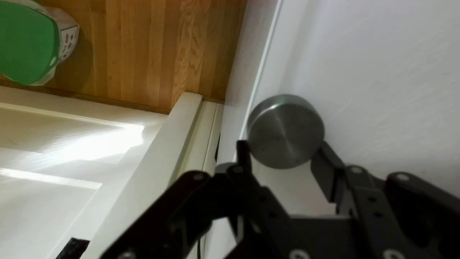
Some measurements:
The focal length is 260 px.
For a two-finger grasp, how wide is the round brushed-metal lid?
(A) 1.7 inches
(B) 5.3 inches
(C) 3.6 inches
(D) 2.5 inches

A

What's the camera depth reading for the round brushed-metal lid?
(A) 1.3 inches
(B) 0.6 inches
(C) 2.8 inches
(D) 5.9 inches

D

